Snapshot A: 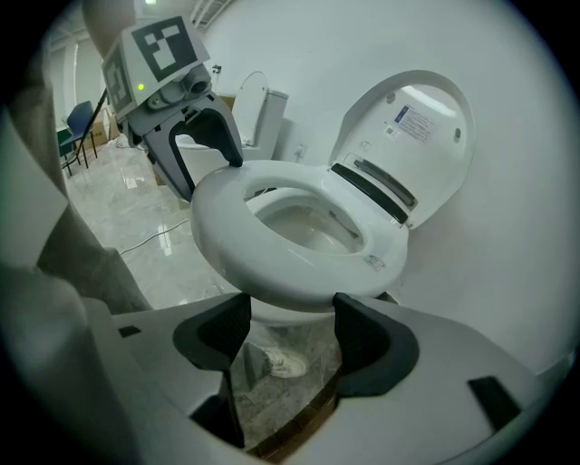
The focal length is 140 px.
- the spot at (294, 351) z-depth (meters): 0.435
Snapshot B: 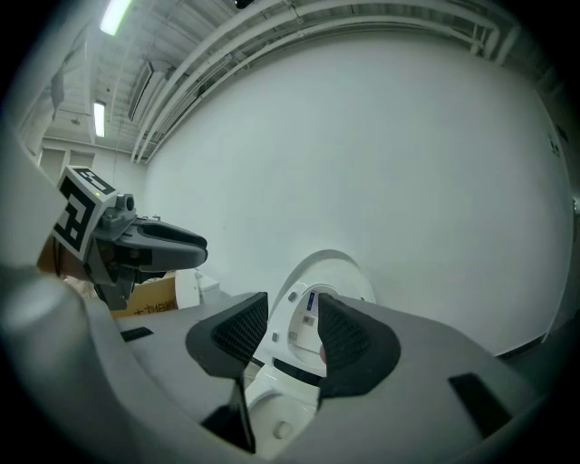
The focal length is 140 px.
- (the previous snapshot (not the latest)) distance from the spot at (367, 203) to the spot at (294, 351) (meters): 0.597
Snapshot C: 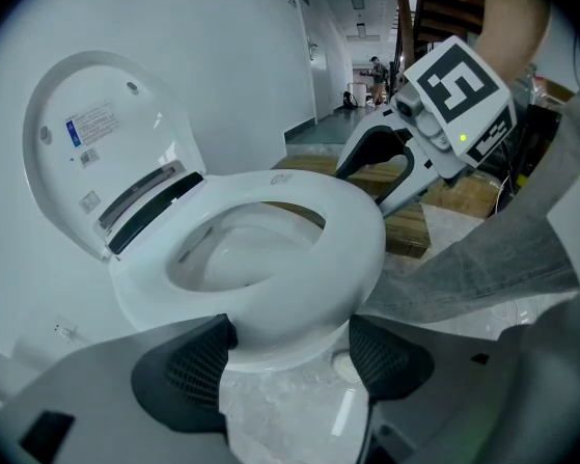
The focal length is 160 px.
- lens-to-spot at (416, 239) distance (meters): 0.605
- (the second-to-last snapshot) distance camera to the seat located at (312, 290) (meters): 0.549
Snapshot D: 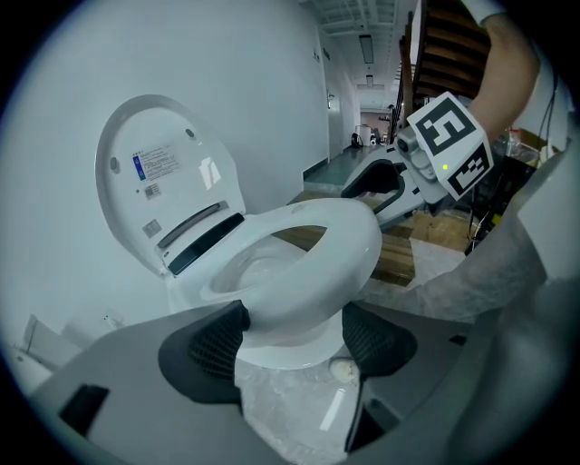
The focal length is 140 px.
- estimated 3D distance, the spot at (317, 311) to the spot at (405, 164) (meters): 0.196
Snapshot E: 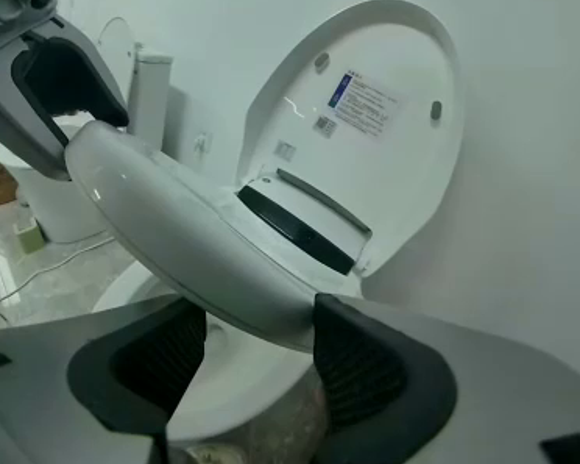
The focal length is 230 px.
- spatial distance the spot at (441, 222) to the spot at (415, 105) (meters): 0.301
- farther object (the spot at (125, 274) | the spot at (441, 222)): spot at (441, 222)
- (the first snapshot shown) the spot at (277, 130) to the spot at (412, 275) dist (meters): 1.064
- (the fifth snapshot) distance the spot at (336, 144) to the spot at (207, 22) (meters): 0.621
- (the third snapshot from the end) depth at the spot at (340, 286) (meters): 0.092
